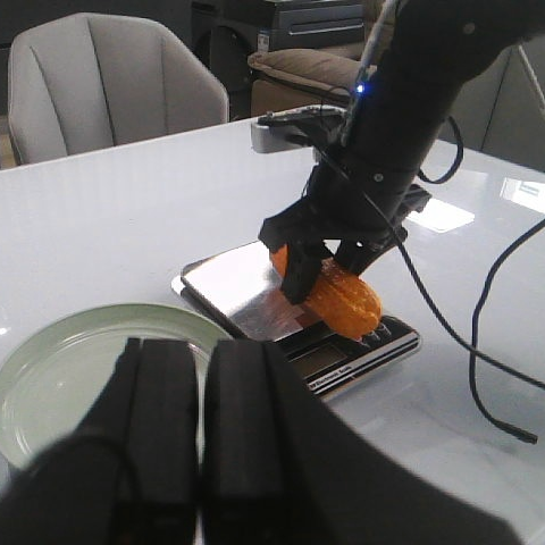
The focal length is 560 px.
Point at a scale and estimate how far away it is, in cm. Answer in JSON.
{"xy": [233, 284], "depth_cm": 52.2}
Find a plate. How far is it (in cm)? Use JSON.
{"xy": [44, 388], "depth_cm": 44.1}
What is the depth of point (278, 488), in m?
0.077
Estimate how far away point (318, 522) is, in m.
0.065
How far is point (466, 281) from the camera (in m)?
0.596
